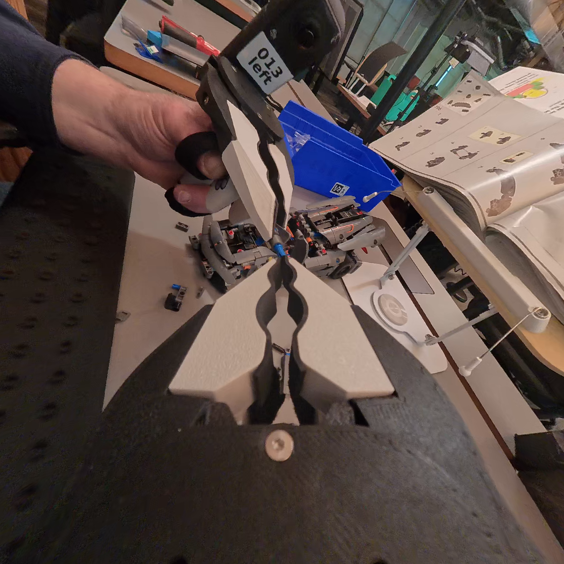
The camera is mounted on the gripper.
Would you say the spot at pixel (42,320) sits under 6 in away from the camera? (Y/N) N.
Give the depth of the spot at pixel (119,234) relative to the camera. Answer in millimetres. Approximately 260 mm.
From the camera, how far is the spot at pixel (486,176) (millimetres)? Roughly 289 mm from the viewpoint.
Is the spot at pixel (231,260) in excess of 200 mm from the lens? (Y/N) Y.
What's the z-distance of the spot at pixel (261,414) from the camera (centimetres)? Estimated at 22.8 cm.
